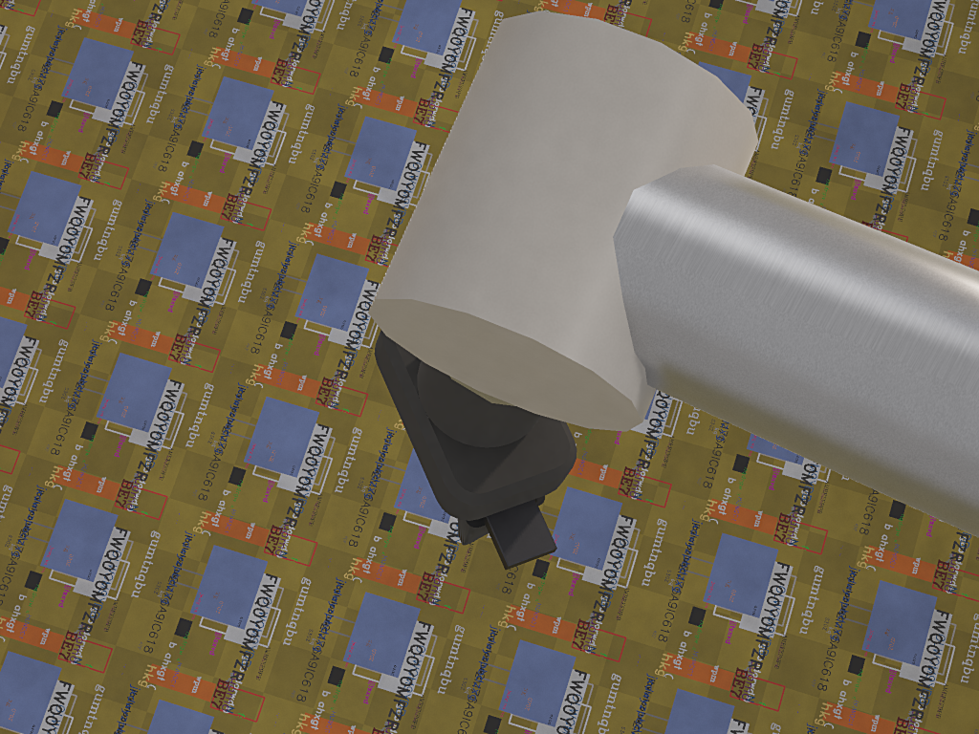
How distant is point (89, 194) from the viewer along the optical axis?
197.8cm

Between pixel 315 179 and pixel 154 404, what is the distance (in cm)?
28.0

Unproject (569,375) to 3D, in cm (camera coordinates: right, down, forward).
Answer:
(2.5, 0.3, 61.4)

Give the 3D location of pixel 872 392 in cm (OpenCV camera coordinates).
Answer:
(11.2, 0.7, 57.1)

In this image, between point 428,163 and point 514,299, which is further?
point 428,163

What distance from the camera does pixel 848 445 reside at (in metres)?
0.58

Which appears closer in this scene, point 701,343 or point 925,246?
point 701,343

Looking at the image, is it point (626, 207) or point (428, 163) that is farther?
point (428, 163)

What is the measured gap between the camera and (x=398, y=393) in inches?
30.76

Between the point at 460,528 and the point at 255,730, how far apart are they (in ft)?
3.46

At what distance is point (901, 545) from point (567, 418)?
49.06 inches

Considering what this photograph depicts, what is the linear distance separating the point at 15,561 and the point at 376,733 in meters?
0.39

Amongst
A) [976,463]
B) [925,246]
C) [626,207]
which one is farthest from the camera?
[925,246]

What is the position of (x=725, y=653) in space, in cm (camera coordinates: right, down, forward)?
(22.1, 26.9, 183.1)

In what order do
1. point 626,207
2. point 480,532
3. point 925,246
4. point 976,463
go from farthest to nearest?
point 925,246 → point 480,532 → point 626,207 → point 976,463

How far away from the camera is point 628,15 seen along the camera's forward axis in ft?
6.58

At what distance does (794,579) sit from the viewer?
184.7cm

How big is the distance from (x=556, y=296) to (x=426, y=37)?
4.763ft

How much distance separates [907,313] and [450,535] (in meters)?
1.32

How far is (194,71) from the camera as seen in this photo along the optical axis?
2.01 metres

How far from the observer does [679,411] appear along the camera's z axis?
1894 millimetres

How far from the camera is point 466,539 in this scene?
832mm

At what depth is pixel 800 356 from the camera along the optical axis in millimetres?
579
